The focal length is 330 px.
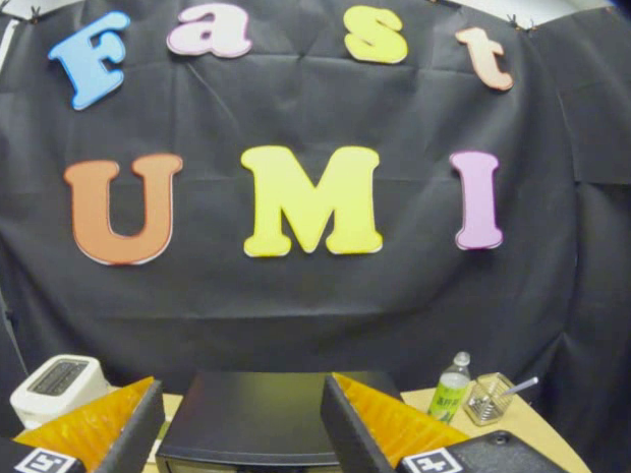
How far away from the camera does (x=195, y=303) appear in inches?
30.39

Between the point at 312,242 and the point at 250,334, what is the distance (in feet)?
1.031

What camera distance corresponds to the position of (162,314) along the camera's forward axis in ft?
2.465

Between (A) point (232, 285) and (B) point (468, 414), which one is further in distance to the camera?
(A) point (232, 285)

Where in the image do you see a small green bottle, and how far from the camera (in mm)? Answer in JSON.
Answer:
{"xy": [451, 393], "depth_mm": 514}

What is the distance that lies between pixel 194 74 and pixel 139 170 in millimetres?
356

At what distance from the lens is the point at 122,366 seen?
0.716 m

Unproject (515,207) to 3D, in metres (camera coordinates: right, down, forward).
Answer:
(0.681, -0.122, 0.943)

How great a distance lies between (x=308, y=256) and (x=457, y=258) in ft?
1.443

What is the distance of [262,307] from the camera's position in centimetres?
80.7

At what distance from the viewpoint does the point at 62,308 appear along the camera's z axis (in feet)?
2.237

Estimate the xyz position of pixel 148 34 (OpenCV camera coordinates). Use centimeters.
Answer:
(-47.2, -76.0, 74.1)

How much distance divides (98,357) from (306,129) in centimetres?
92.3

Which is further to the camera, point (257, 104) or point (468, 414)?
point (257, 104)

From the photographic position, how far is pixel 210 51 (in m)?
0.778

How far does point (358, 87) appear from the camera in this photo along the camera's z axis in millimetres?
853

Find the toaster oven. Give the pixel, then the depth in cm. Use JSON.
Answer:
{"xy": [252, 438], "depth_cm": 30.3}

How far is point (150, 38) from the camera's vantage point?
2.438 ft

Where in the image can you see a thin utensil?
(520, 386)

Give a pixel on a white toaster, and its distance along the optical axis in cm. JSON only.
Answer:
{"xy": [57, 387], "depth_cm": 35.5}
